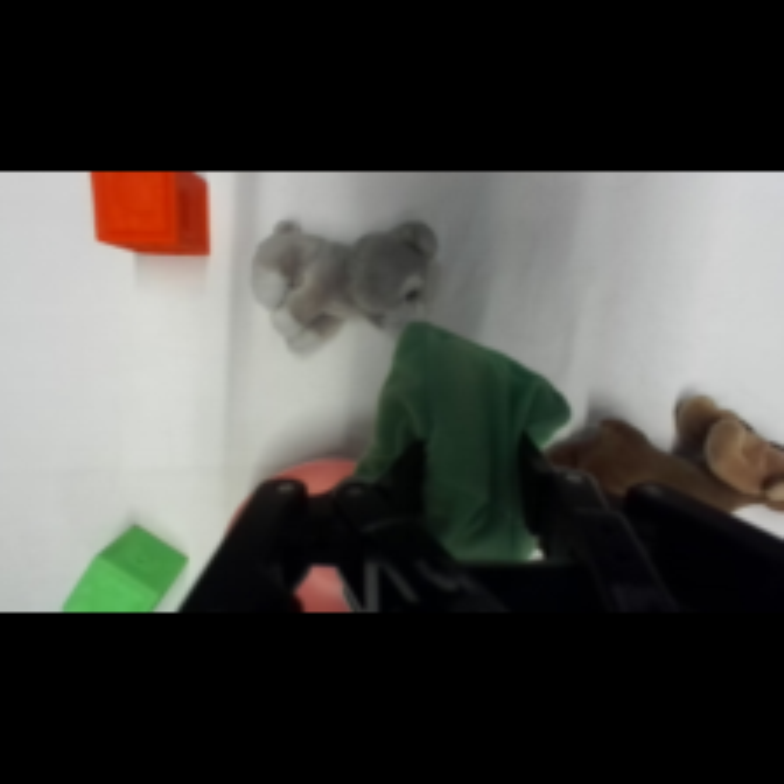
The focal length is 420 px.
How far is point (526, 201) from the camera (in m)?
0.322
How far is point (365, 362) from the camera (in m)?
0.343
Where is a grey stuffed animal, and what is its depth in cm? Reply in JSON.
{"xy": [313, 285], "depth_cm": 28.1}
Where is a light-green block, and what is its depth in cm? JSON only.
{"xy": [134, 572], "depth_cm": 32.9}
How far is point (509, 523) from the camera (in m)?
0.143
